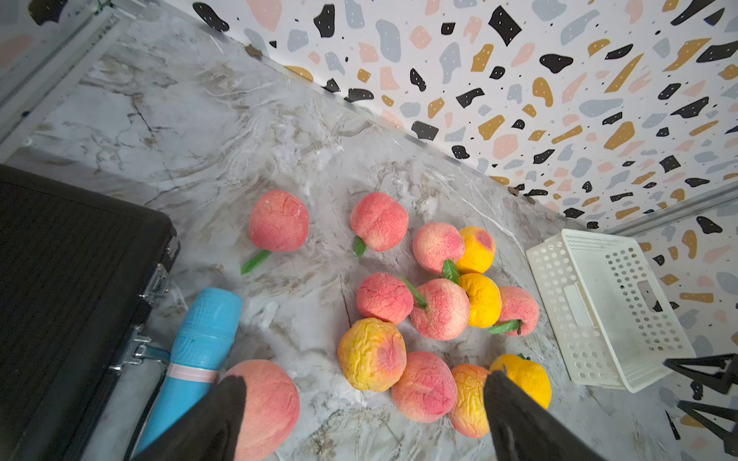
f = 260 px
(1) How far past the fingertips, in the pointing direction, is the pink-red peach @ (280, 219)? Round it. Say it as you would aloud.
Solution: eighteen centimetres
(2) How far is the pink peach @ (436, 242) laterally from where the fingertips are? Round it. Say it as you would aloud.
Solution: ten centimetres right
(3) If the gripper were to line up with the pink-red peach @ (280, 219), would it shift left or right?
Solution: left
